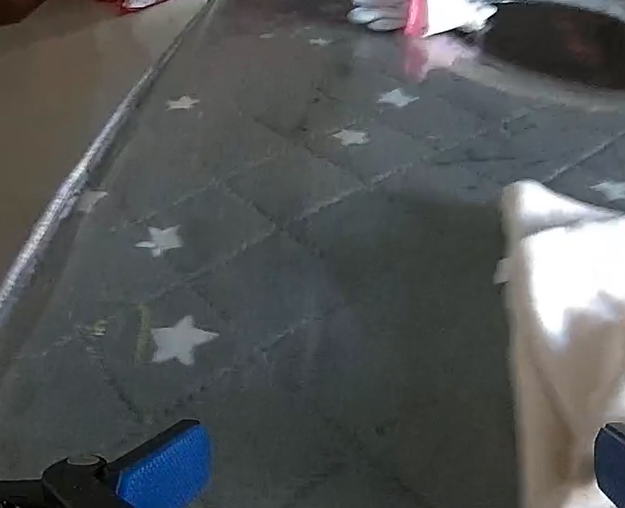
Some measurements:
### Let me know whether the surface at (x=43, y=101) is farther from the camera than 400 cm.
no

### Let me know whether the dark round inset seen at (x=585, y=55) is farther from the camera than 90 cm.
no

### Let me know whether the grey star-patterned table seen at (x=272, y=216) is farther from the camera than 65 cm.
no

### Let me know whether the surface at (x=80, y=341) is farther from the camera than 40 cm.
no

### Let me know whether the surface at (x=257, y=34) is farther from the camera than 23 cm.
yes

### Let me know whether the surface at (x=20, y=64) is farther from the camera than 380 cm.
no

